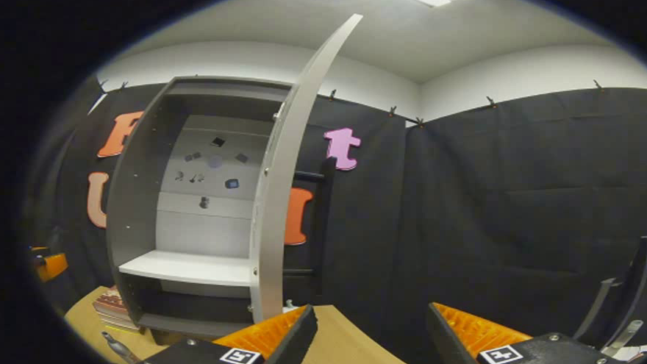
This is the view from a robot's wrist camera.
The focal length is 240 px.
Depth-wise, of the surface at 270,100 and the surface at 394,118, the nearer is the surface at 270,100.
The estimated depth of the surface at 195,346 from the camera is 6.4 cm.
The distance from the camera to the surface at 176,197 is 72.2 cm.
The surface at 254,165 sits 84.3 cm from the camera.
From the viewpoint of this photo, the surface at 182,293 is 72.9 cm away.
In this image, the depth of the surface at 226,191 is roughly 79.3 cm.
